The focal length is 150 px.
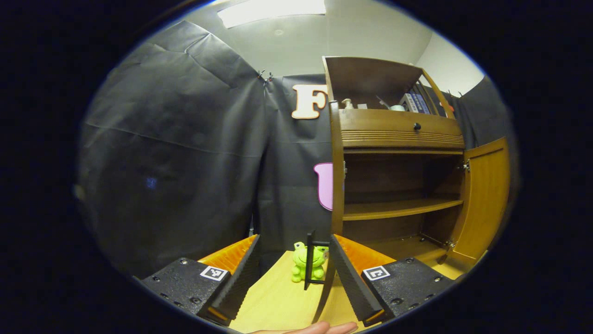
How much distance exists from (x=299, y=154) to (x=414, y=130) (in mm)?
621

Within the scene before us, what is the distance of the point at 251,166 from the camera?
0.632m

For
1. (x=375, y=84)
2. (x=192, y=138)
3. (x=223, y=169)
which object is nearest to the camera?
(x=192, y=138)

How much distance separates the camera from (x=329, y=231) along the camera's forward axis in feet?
2.587

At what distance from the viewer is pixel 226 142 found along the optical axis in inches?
21.12

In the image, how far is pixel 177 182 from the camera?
0.336 m

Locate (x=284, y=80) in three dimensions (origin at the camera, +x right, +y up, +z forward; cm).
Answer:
(-8.4, 74.5, 91.0)

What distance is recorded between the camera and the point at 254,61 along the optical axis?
935 mm

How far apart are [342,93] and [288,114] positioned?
37.3 cm

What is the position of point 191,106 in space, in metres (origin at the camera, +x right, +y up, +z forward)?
(-0.357, 0.246, 0.373)

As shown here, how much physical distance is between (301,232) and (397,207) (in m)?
0.571

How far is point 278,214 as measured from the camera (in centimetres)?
82.2

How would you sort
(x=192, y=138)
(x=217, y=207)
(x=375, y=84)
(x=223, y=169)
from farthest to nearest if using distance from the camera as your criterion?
(x=375, y=84) > (x=223, y=169) > (x=217, y=207) > (x=192, y=138)

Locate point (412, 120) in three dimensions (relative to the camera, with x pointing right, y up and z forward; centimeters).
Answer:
(39.5, 19.0, 36.2)

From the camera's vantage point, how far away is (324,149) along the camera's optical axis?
83.0cm

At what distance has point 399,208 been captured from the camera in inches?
16.45

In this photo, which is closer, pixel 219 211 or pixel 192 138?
pixel 192 138

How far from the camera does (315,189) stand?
82.1 cm

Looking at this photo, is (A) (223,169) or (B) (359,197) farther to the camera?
(B) (359,197)

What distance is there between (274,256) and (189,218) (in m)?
0.624

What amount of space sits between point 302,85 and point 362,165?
727mm

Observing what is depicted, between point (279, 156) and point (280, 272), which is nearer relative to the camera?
point (280, 272)

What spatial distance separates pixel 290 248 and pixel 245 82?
1.163 m
